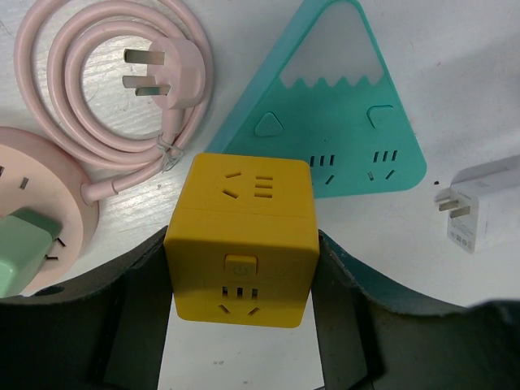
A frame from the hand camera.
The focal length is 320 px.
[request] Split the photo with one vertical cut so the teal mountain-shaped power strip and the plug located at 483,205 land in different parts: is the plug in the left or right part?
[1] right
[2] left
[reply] [1]
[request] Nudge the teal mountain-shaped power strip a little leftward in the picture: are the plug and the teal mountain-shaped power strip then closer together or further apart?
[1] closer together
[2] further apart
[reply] [2]
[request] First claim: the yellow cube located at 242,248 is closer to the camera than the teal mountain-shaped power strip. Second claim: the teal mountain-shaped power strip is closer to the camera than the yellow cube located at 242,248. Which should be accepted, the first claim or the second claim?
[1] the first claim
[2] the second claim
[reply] [1]
